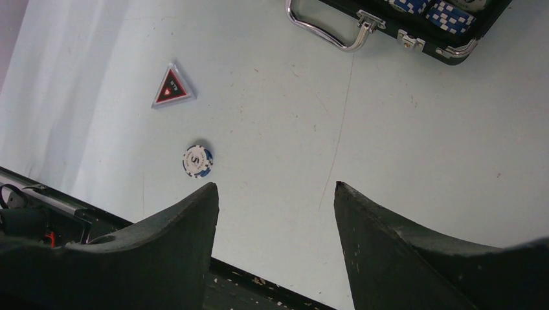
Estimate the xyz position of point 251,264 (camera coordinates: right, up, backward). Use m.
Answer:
(-0.030, -0.128, -0.328)

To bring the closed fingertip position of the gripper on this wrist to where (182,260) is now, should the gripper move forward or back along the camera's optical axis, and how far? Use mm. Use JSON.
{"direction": "back", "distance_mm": 59}

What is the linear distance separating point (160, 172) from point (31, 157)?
11.78 inches

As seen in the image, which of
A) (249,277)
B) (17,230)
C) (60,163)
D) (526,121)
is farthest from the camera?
(60,163)

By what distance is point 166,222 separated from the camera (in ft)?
0.293

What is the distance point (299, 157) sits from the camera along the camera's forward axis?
0.324 metres

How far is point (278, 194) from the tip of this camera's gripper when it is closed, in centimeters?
18.0

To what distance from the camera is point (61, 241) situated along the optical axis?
0.431m

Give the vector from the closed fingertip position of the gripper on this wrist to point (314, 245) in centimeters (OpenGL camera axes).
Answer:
(4.2, -8.1, -15.7)

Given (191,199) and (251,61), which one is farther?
(251,61)

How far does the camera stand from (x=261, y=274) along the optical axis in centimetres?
32.3

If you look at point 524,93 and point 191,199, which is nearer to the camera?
point 191,199

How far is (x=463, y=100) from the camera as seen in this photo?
0.273 meters

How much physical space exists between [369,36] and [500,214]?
0.727 ft

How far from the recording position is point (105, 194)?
421 millimetres

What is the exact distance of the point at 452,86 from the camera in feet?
0.911

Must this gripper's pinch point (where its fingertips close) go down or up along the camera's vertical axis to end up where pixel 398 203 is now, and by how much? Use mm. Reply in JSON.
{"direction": "down", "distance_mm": 31}

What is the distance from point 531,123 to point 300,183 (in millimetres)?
225

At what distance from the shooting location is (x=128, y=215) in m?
0.401

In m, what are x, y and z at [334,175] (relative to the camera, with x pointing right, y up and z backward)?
(0.063, -0.022, -0.307)

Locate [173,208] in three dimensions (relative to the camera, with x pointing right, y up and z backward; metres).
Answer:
(-0.039, -0.020, -0.104)

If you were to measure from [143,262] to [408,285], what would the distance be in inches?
2.49

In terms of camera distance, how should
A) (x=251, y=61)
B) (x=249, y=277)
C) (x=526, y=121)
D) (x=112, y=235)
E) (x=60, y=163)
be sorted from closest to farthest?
(x=112, y=235)
(x=526, y=121)
(x=249, y=277)
(x=251, y=61)
(x=60, y=163)

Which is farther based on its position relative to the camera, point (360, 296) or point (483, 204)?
point (483, 204)

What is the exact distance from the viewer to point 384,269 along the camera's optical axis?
0.080 meters

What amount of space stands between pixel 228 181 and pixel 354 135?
0.162 m

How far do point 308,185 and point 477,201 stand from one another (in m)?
0.163
